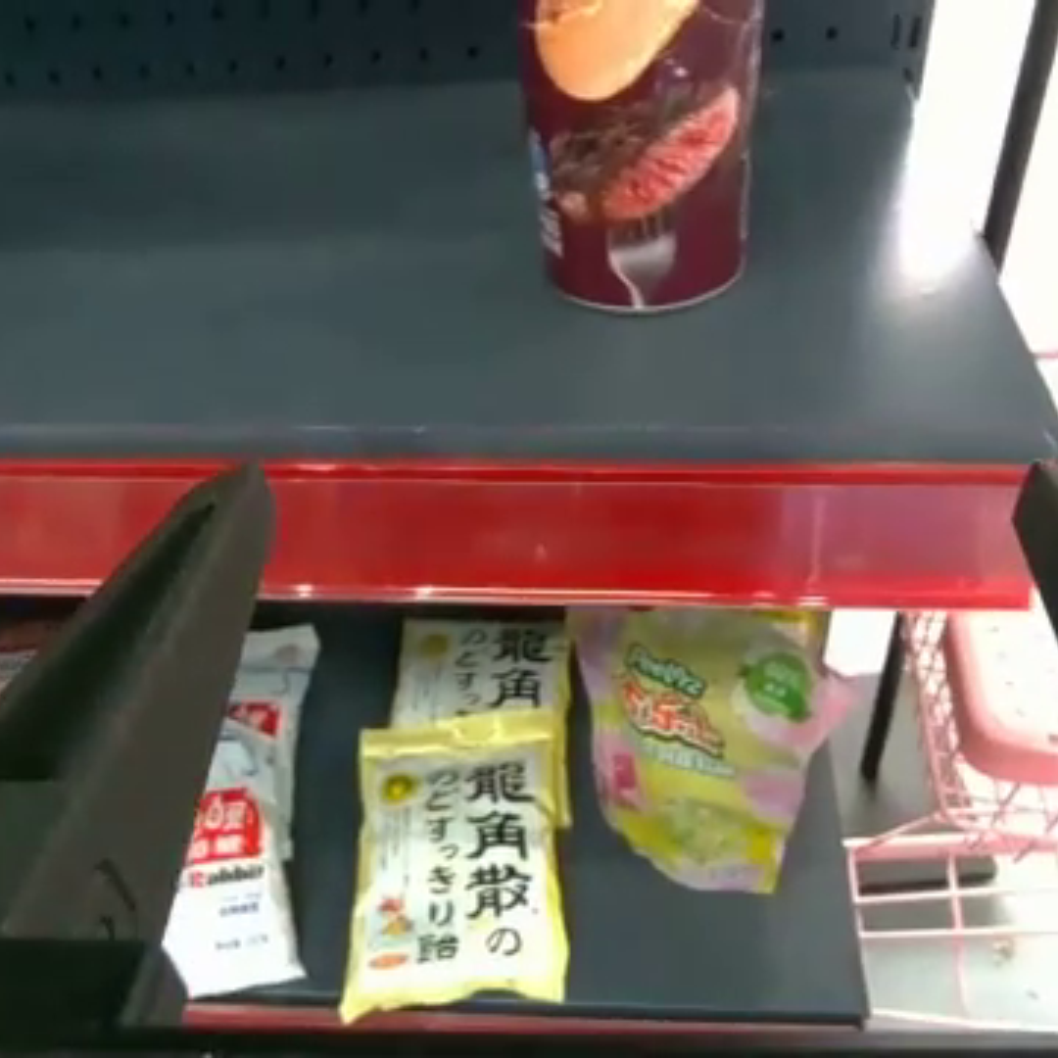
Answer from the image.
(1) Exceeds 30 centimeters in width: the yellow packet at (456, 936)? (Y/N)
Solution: N
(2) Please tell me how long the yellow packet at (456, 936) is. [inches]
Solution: 8.3
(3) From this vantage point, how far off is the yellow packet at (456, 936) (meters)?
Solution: 0.678
